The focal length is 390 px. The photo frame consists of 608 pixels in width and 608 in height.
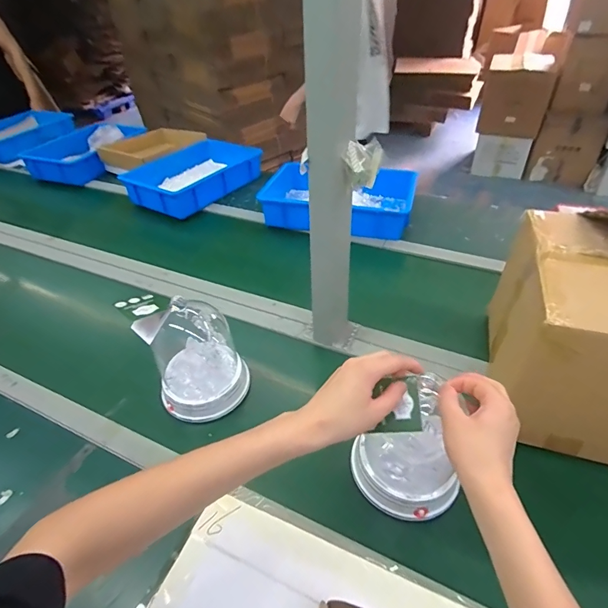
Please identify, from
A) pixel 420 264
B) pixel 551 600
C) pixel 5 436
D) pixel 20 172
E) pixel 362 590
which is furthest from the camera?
pixel 20 172

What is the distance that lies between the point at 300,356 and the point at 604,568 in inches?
22.01

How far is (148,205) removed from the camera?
1247 mm

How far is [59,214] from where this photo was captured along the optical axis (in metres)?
1.680

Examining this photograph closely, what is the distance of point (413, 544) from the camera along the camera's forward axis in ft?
1.748

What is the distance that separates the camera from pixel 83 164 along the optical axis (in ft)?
4.782

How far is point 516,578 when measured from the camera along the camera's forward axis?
306 mm

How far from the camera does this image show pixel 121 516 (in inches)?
13.74

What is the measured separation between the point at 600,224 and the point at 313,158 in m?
0.479

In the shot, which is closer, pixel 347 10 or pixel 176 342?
pixel 347 10

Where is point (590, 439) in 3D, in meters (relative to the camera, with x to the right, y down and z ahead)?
(0.401, 0.190, 0.551)

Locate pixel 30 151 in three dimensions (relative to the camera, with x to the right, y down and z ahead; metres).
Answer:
(-1.075, -0.602, 1.548)

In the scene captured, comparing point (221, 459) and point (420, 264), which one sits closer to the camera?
point (221, 459)

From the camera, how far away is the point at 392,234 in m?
1.037

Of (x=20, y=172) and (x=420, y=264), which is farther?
(x=20, y=172)

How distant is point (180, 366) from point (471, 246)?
2.594ft

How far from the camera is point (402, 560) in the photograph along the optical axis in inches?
20.78

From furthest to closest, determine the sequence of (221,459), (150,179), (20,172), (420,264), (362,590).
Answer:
(20,172), (150,179), (420,264), (362,590), (221,459)

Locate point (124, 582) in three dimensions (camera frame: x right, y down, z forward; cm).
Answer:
(-22.2, 34.4, 48.5)

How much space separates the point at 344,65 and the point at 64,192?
143.6 cm

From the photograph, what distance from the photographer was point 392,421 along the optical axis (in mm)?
453

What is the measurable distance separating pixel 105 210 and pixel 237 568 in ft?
4.677

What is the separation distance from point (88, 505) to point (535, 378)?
52.7 centimetres
